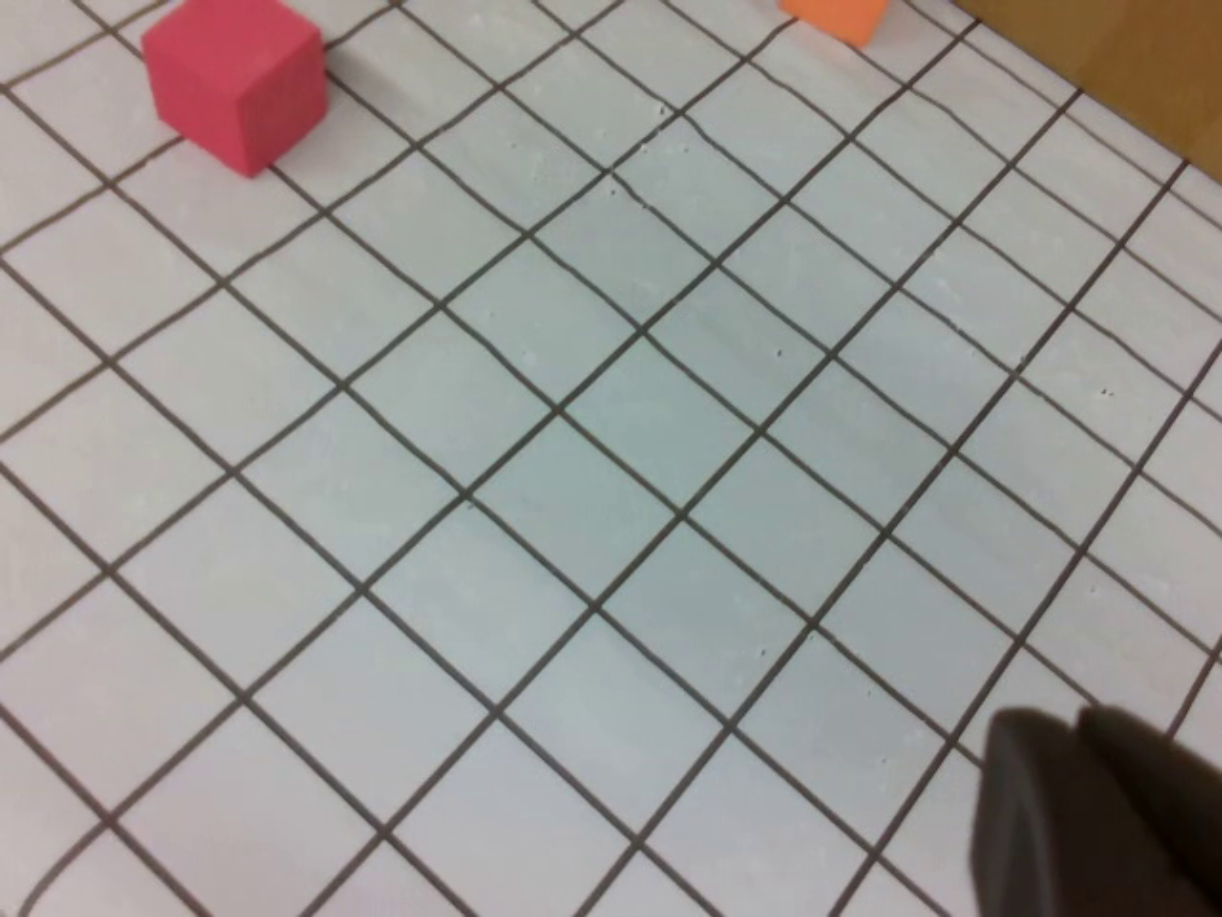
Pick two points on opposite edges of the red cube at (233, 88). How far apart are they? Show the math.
Actual size ≈ 5.0 cm
Edge pixels: (151, 88), (327, 88)
Apparent size = 327 − 151 = 176 px
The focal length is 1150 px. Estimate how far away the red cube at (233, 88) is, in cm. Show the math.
Distance = focal length × actual size ÷ apparent size = 1150 × 5.0 ÷ 176 = 32.7 cm
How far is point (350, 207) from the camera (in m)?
0.359
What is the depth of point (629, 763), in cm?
30.2
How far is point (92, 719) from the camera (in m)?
0.282
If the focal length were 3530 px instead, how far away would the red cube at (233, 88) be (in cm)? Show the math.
Distance = focal length × actual size ÷ apparent size = 3530 × 5.0 ÷ 176 = 100.3 cm
